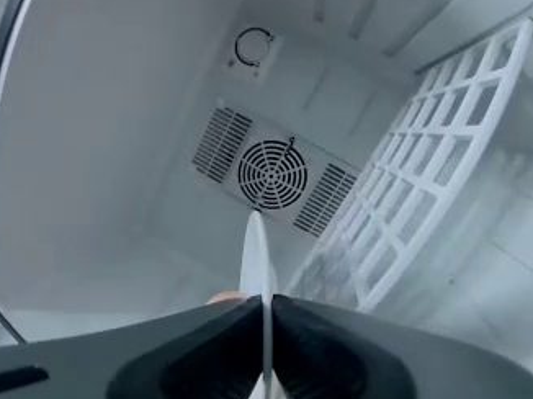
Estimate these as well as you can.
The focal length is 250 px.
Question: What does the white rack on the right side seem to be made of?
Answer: It looks like plastic-coated wire or molded white plastic.

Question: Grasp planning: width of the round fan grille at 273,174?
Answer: 7.8 centimeters

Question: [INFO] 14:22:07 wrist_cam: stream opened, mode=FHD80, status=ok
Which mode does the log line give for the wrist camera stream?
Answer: FHD80

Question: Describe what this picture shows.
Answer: A gripper holding something thin and white reaches into a pale compartment that looks like the inside of a fridge or freezer, with a round fan grille and slotted vents on the back wall and a white rack on the right.

